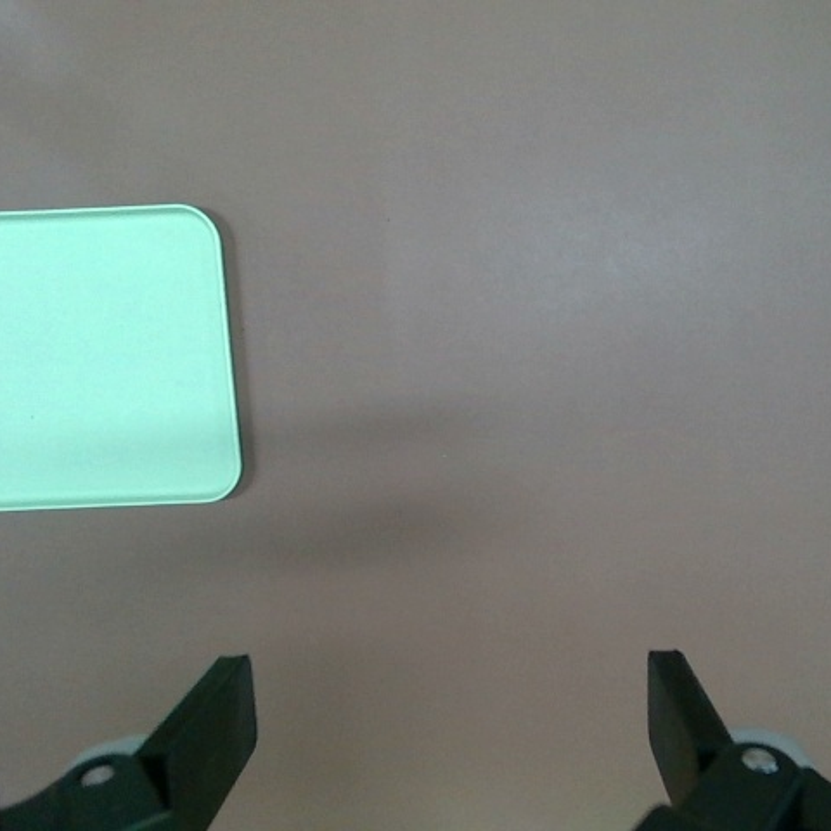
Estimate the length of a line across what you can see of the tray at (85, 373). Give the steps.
Actual size ≈ 26.7 cm
Edges: (78, 210), (90, 506)
Size in the image = √((90 − 78)² + (506 − 210)²) = 296 px
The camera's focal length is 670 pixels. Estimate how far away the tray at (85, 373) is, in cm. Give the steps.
Depth = focal length × actual size ÷ size in the image = 670 × 26.7 ÷ 296 = 60.4 cm
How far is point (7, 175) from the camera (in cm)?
57.9
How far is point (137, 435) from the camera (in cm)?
61.0
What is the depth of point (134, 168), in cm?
57.8
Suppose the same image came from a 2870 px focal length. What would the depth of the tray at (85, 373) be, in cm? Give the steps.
Depth = focal length × actual size ÷ size in the image = 2870 × 26.7 ÷ 296 = 258.9 cm
